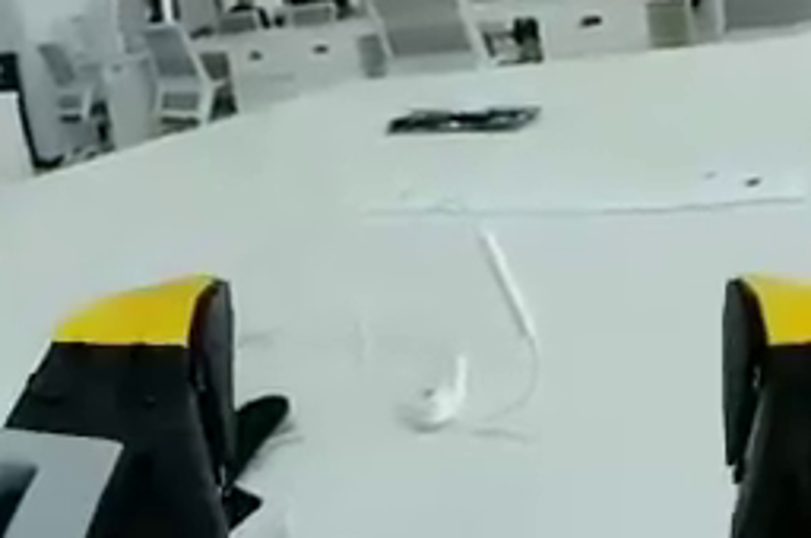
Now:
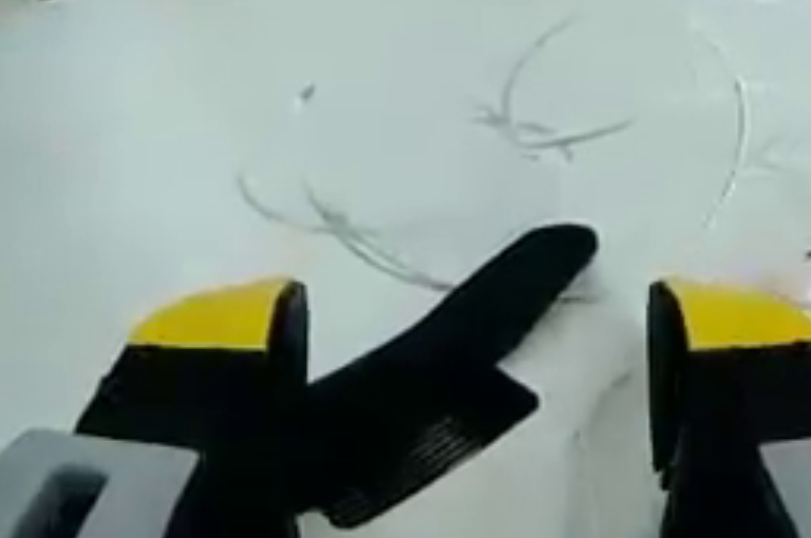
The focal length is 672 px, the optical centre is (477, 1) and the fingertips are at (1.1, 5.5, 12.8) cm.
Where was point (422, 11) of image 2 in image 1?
[159, 248]
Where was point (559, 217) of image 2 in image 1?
[265, 393]
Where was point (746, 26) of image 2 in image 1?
[418, 234]
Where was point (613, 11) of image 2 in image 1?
[312, 234]
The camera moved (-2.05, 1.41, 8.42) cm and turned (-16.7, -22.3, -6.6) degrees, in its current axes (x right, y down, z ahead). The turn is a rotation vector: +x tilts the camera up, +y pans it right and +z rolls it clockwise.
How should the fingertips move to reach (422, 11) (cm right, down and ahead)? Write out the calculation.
In image 1: (159, 248)
Lens distortion: too large to triangulate
Depth ≈ 37.7 cm
Right of the camera = (x - centre x) * depth / focal length = (422 - 477) * 37.7 / 672 = -3.1 cm
Down from the camera = (y - centre y) * depth / focal length = (11 - 1) * 37.7 / 672 = 0.6 cm
From the fingertips = (right, down, depth) - fingertips = (-3.1, 0.6, 37.7) - (1.1, 5.5, 12.8) = (-4.2, -4.9, 24.9) cm
Would the fingertips close on that exact spot? no
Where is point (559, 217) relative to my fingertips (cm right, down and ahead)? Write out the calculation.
In image 1: (265, 393)
Lens distortion: too large to triangulate
Depth ≈ 17.1 cm
Right of the camera ≈ 2.2 cm
Down from the camera ≈ 5.7 cm
From the fingertips = (right, down, depth) - fingertips = (2.2, 5.7, 17.1) - (1.1, 5.5, 12.8) = (1.1, 0.2, 4.3) cm
Would the fingertips close on that exact spot? no
